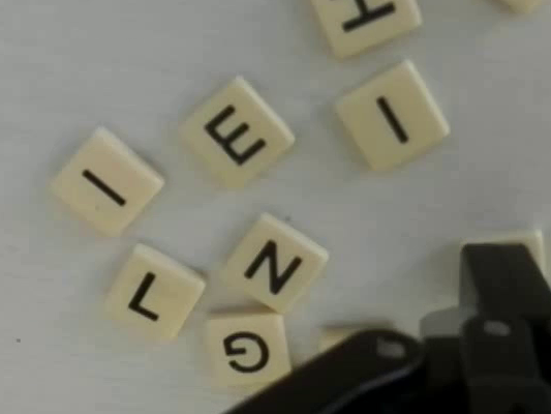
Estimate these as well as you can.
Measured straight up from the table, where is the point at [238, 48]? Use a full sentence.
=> Measured up from the table, the point at [238, 48] is at 0 mm.
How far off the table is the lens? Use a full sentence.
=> The lens's height over the table is 156 mm.
